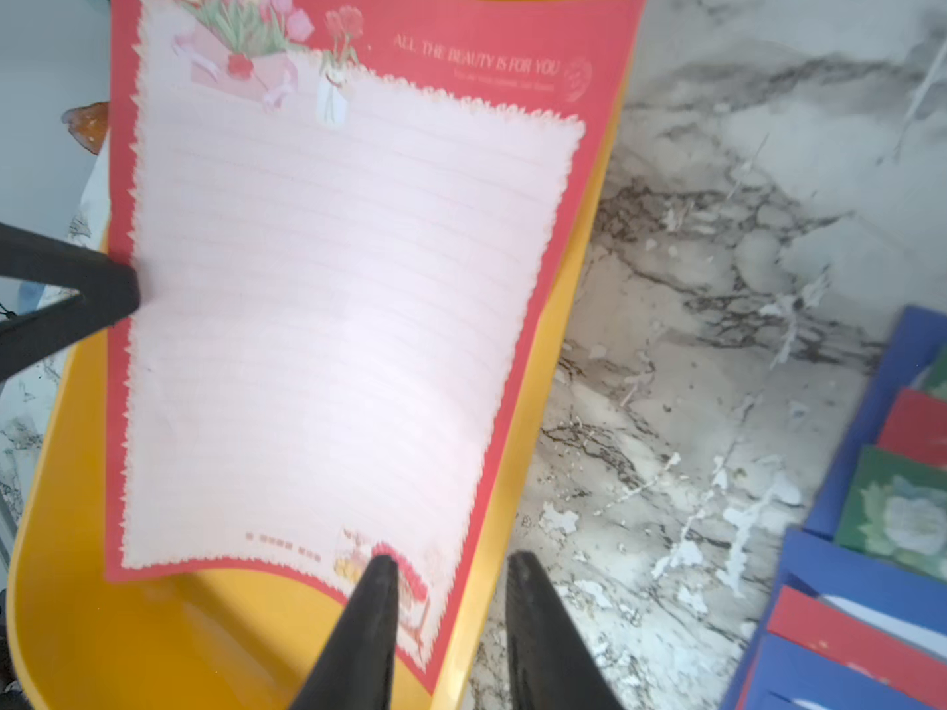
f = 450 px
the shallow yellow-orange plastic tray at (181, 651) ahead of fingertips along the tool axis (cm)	7.9
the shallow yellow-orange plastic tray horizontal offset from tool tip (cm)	left 14.1
